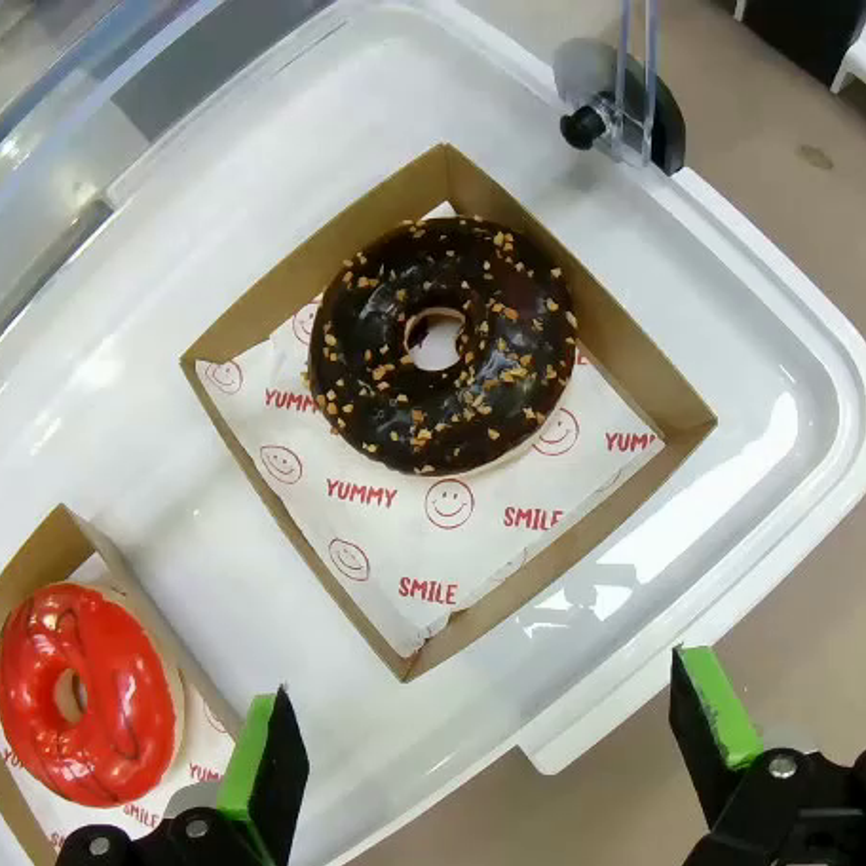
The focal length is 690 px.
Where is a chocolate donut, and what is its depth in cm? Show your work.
Pixel: (428, 422)
Edges: (383, 461), (501, 227)
Span in the image = sqrt((501 - 383)^2 + (461 - 227)^2) = 262 px
True span ≈ 8.7 cm
Distance from the camera = focal length * true span / span in the image = 690 * 8.7 / 262 = 22.9 cm
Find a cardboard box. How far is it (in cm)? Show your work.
Pixel: (435, 179)
Edges: (304, 241), (571, 565)
Span in the image = sqrt((571 - 304)^2 + (565 - 241)^2) = 420 px
True span ≈ 14.8 cm
Distance from the camera = focal length * true span / span in the image = 690 * 14.8 / 420 = 24.3 cm
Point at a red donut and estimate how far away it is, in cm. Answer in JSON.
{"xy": [90, 701], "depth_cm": 22.1}
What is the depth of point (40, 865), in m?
0.23
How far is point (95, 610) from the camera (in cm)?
22.9
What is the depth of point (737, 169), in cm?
25.2
